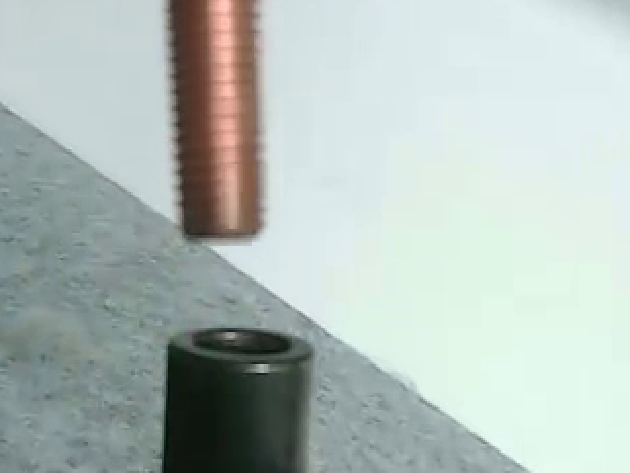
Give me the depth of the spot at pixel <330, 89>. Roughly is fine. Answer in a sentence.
The spot at pixel <330, 89> has a depth from the camera of 482 mm.
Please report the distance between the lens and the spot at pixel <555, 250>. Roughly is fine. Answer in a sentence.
The depth of the spot at pixel <555, 250> is 435 mm.
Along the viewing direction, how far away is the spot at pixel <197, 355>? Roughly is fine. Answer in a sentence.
The estimated depth of the spot at pixel <197, 355> from the camera is 110 mm.
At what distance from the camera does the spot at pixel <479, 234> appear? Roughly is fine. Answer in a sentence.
The camera sees the spot at pixel <479, 234> at a depth of 451 mm.
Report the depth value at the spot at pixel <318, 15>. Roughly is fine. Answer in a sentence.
The distance between the lens and the spot at pixel <318, 15> is 483 mm.
